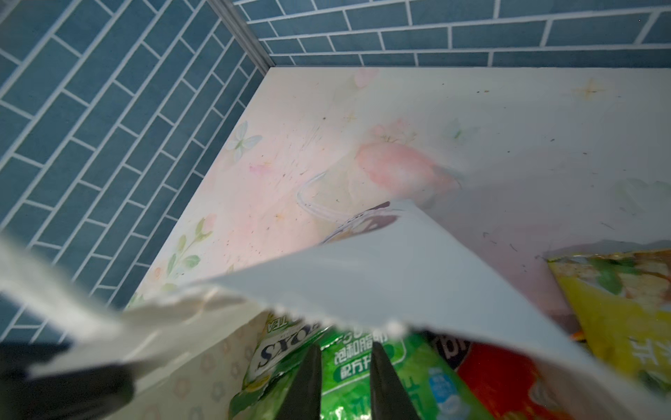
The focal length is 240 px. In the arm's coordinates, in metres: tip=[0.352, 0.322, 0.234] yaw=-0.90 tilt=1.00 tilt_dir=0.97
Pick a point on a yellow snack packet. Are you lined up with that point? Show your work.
Yellow snack packet: pixel (616, 287)
Where the gripper would land, going straight down: (417, 349)
Error right in the picture ≈ 0.178 m
Error up in the picture ≈ 0.044 m
Picture right, in the arm's axes = (cos(yaw), sin(yaw)) = (cos(-0.90), sin(-0.90)) = (0.622, -0.783)
Picture up, in the arm's axes = (-sin(yaw), cos(yaw)) = (0.783, 0.622)
Move = error right × picture right + error up × picture up = 0.178 × (0.622, -0.783) + 0.044 × (0.783, 0.622) = (0.145, -0.112) m
Goal = tip + move = (0.352, 0.322) + (0.145, -0.112) = (0.497, 0.210) m
Length of the move = √(0.145² + (-0.112)²) = 0.183 m
Lined up (within 0.02 m)? 0.183 ≥ 0.02, so no
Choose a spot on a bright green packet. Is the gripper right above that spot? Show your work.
Bright green packet: pixel (441, 397)
Where the gripper would land, going straight down: (417, 349)
Error right in the picture ≈ 0.034 m
Error up in the picture ≈ -0.015 m
Picture right, in the arm's axes = (cos(yaw), sin(yaw)) = (cos(-0.90), sin(-0.90)) = (0.622, -0.783)
Picture up, in the arm's axes = (-sin(yaw), cos(yaw)) = (0.783, 0.622)
Move = error right × picture right + error up × picture up = 0.034 × (0.622, -0.783) + (-0.015) × (0.783, 0.622) = (0.009, -0.036) m
Goal = tip + move = (0.352, 0.322) + (0.009, -0.036) = (0.361, 0.286) m
Length of the move = √(0.009² + (-0.036)²) = 0.037 m
Lined up (within 0.02 m)? 0.037 ≥ 0.02, so no
